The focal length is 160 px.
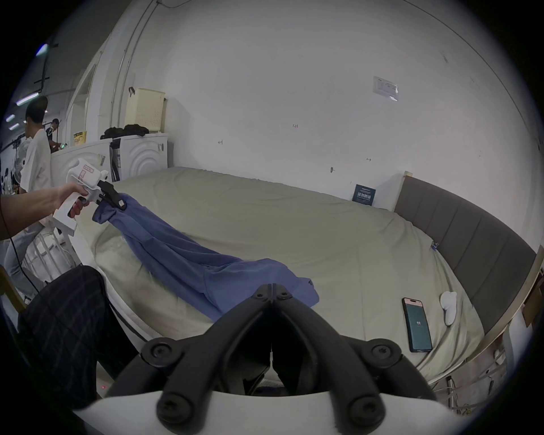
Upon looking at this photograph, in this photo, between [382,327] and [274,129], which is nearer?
[382,327]

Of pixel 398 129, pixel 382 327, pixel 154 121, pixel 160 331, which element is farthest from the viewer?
pixel 154 121

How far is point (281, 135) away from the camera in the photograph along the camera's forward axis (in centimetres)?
115.3

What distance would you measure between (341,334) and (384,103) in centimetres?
144.4

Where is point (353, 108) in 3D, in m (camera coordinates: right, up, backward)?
(0.609, 0.820, -0.922)

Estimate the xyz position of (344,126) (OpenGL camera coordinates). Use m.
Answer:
(0.543, 0.681, -1.001)

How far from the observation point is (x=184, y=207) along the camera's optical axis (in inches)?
23.40

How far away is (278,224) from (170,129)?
5.576 feet

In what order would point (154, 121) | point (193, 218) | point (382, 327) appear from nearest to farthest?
point (382, 327) < point (193, 218) < point (154, 121)

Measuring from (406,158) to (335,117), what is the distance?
65.8 centimetres

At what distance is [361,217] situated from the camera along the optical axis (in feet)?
2.52

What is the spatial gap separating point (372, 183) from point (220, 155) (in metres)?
1.32

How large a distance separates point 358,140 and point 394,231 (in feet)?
2.47

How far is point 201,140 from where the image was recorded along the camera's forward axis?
1.33 meters

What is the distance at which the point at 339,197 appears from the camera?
1.22 metres

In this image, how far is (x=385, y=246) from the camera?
0.52 m

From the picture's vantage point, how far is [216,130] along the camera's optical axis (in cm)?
126.6

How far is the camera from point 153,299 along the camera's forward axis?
0.23 meters

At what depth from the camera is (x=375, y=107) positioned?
2.838 feet

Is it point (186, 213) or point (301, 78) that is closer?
point (186, 213)

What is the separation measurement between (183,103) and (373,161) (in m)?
1.86

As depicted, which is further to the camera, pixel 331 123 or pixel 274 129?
pixel 274 129

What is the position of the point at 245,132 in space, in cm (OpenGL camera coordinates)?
(-21.9, 70.7, -121.1)
